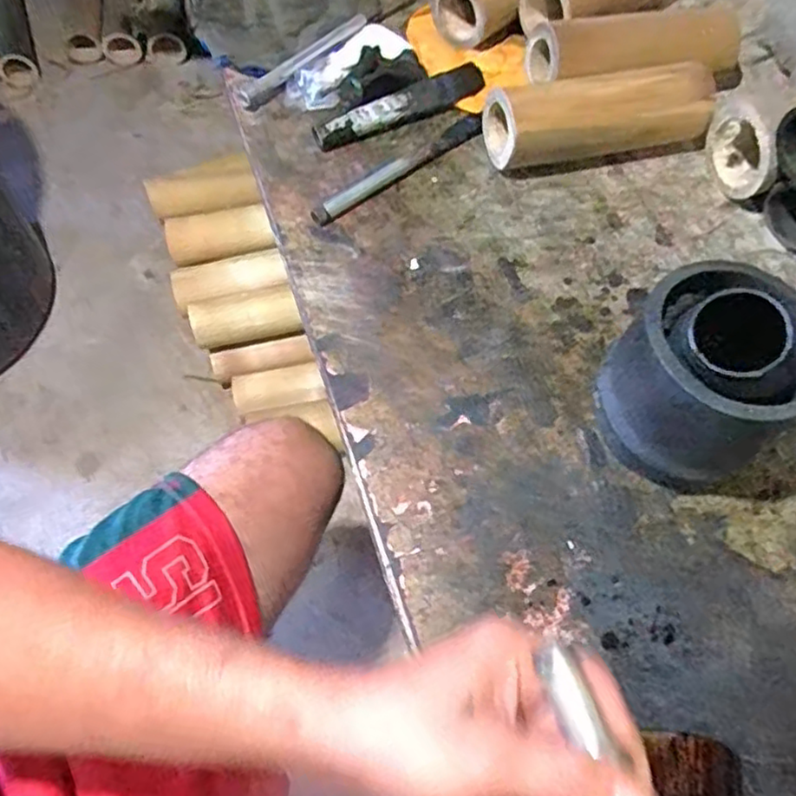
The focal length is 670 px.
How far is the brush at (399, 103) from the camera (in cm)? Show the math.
Edge pixels: (314, 138), (483, 78)
Real size across the view ≈ 15.2 cm
Size in pixels = √((483 − 314)² + (138 − 78)²) = 179 px
Distance from the camera = focal length × real size / size in pixels = 670 × 15.2 / 179 = 56.9 cm
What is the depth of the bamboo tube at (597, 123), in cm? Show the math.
Edge pixels: (482, 132), (714, 99)
Real size across the view ≈ 18.9 cm
Size in pixels = √((714 − 482)² + (132 − 99)²) = 234 px
Distance from the camera = focal length × real size / size in pixels = 670 × 18.9 / 234 = 54.1 cm
